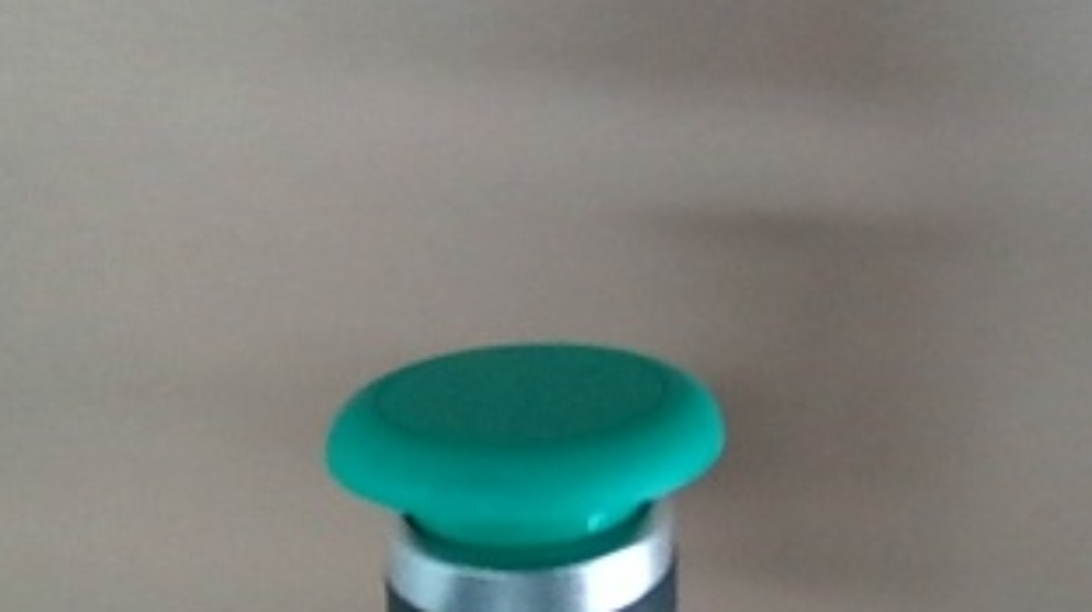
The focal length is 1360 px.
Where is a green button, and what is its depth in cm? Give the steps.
Location: (523, 452)
Opposite edges: (335, 471), (722, 439)
Span in the image = √((722 − 335)² + (471 − 439)²) = 388 px
Actual span ≈ 3.7 cm
Distance = focal length × actual span ÷ span in the image = 1360 × 3.7 ÷ 388 = 13.0 cm
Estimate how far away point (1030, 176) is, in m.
0.273
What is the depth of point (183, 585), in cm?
32.7
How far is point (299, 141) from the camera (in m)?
0.290
